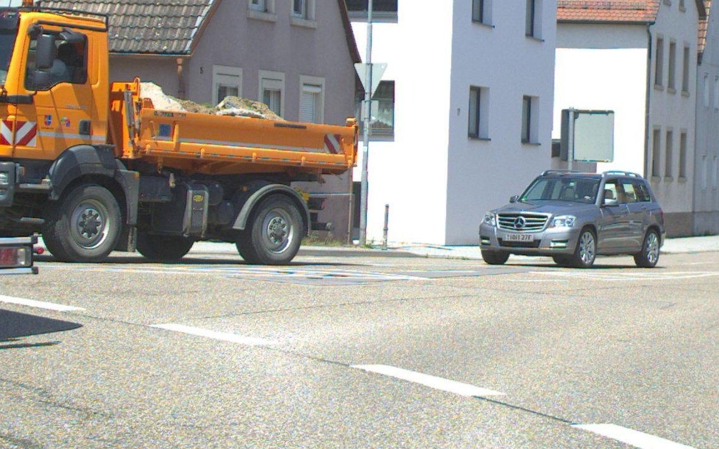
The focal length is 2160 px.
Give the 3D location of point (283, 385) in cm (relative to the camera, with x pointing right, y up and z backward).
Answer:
(-47, -99, -1332)

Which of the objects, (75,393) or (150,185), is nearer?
(75,393)

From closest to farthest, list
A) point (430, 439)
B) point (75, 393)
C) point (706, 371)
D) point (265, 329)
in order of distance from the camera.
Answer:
point (430, 439) → point (75, 393) → point (706, 371) → point (265, 329)

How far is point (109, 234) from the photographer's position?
25937 millimetres

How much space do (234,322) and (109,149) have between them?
28.9ft

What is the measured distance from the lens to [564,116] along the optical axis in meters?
56.5

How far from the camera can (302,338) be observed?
16323mm

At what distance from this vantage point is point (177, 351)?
49.5 ft

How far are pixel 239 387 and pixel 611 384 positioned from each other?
8.66 feet

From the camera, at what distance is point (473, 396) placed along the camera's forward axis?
12961 mm

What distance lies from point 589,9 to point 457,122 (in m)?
19.7

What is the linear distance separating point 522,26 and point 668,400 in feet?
129

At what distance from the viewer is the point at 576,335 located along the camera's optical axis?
1831 centimetres

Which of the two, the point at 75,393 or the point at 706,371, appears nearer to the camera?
the point at 75,393

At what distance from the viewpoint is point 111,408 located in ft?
40.0

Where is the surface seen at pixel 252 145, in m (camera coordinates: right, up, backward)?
(-1.37, 1.00, -27.68)

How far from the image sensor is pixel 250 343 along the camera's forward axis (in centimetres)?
1569

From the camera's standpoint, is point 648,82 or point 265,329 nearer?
point 265,329

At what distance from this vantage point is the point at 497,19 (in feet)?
164

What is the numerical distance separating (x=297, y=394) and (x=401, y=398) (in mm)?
631

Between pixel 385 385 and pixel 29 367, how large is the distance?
2397 mm

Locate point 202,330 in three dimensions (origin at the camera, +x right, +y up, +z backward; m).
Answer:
(-1.20, -0.80, -16.52)

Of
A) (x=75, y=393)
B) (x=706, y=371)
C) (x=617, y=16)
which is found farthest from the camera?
(x=617, y=16)
